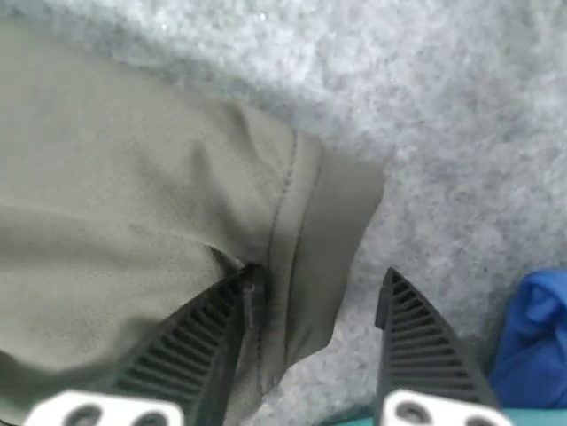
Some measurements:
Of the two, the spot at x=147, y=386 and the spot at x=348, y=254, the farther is the spot at x=348, y=254.
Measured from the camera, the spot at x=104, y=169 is 10.7 cm away.
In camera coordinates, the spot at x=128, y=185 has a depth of 10.8 cm.
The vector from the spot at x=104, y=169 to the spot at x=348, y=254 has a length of 7.4 cm.
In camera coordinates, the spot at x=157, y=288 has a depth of 11.8 cm.
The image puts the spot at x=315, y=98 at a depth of 11.5 cm.
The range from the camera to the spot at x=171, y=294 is 11.9 cm.
